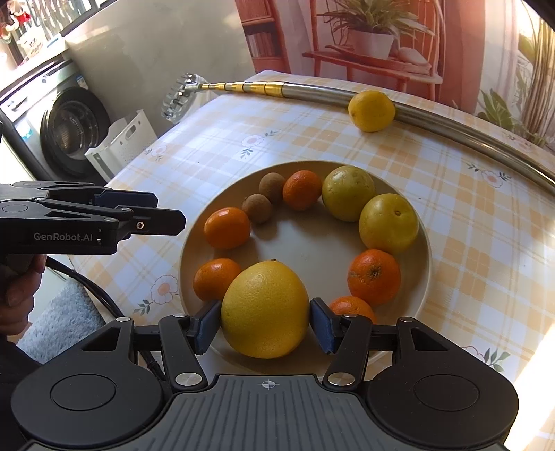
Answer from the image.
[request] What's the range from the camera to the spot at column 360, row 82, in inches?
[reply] About 26.4 inches
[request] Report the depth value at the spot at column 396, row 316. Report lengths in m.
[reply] About 0.156 meters
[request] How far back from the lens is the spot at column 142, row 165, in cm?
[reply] About 37.5 centimeters
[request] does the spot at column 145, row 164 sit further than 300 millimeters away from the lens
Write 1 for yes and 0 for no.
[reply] 1
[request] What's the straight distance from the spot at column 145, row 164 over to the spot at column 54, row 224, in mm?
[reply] About 308 millimeters
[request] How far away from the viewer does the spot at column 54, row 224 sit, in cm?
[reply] About 10.0 centimeters
